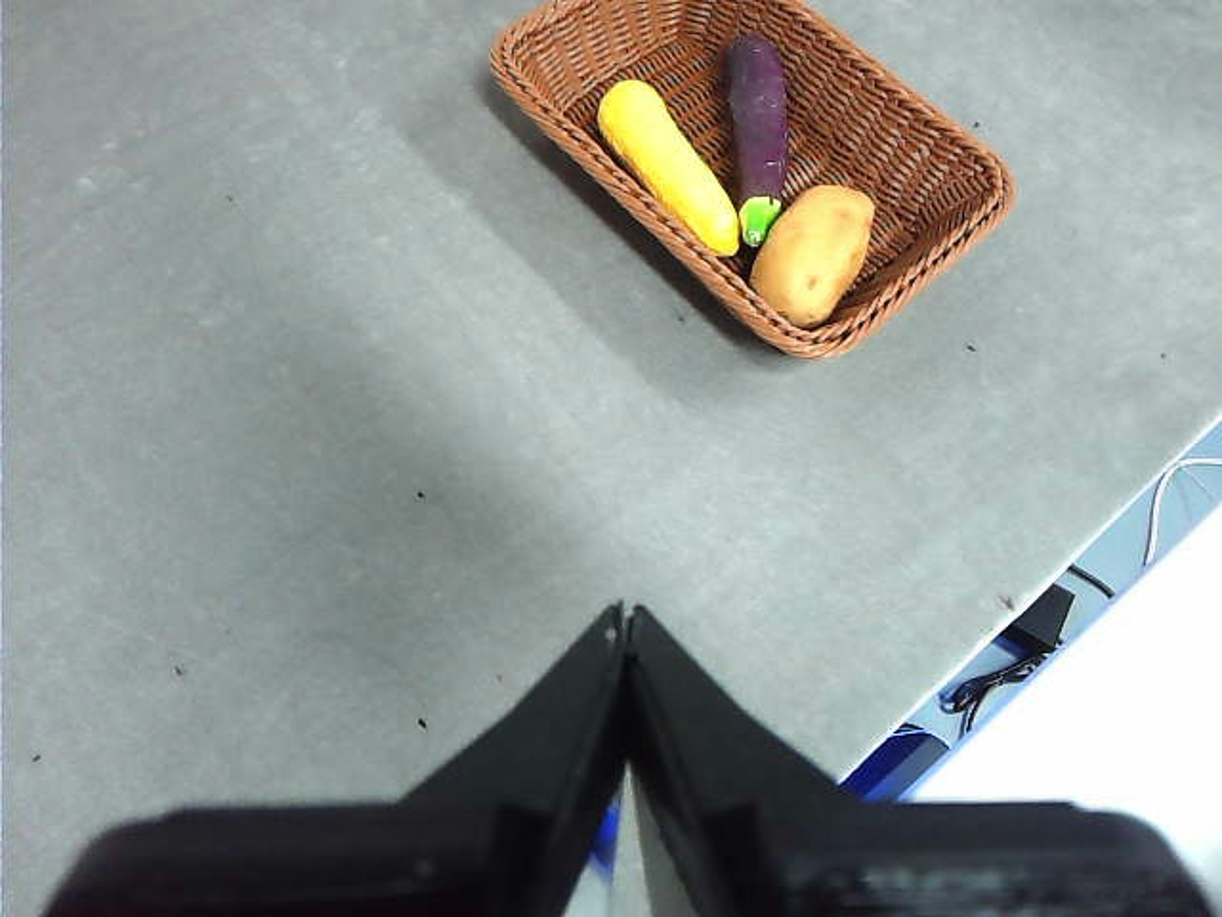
Ignore everything else; how wide is the brown potato @ (812, 256)? No need to be exact.
=> The brown potato @ (812, 256) measures 0.06 m across.
Of the brown potato @ (812, 256) and the shallow woven wicker basket @ (863, 132), which is a longer way from the camera?
=> Of the two, the brown potato @ (812, 256) and the shallow woven wicker basket @ (863, 132), the farther is the shallow woven wicker basket.
Looking at this picture, how long is the brown potato @ (812, 256)? No need to be exact.
=> Tip to tip, the brown potato @ (812, 256) measures about 0.09 m.
What's the distance to the purple eggplant @ (753, 62) from the camera position? No need to be exact.
=> Seen from the camera, the purple eggplant @ (753, 62) lies at a depth of 0.57 m.
